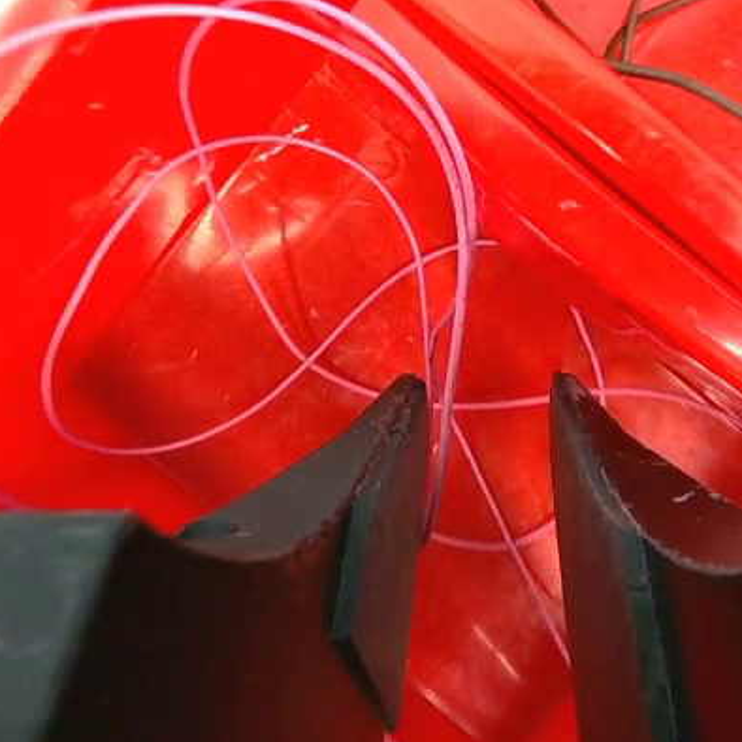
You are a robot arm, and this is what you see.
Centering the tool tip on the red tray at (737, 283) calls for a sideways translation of 3.3 cm right.
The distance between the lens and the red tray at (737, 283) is 9.7 cm.
